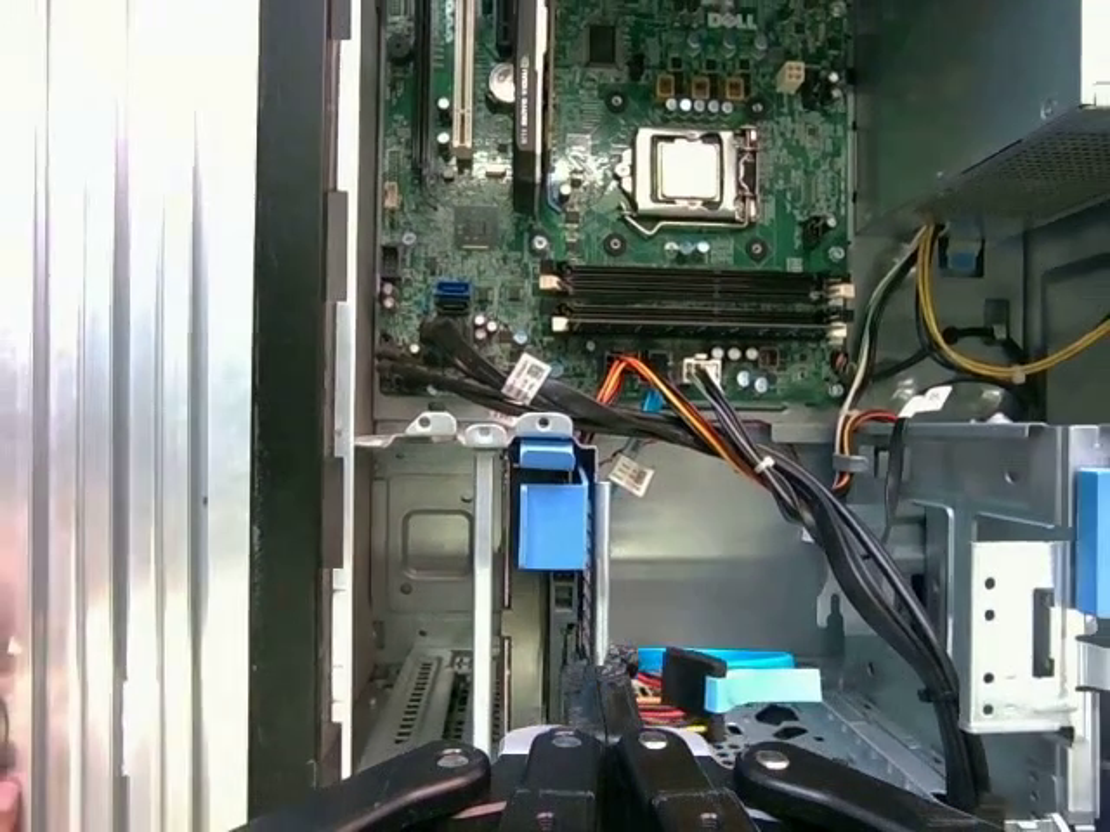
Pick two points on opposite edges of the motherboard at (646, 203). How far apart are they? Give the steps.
Actual size ≈ 24.5 cm
Edge pixels: (380, 203), (848, 203)
Apparent size = 848 - 380 = 468 px
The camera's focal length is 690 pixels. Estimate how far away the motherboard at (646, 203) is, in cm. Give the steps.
Distance = focal length × actual size / apparent size = 690 × 24.5 / 468 = 36.1 cm
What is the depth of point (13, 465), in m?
0.347
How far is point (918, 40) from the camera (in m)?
0.315
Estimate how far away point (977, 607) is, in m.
0.214
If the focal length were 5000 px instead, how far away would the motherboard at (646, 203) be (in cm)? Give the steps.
Distance = focal length × actual size / apparent size = 5000 × 24.5 / 468 = 261.8 cm
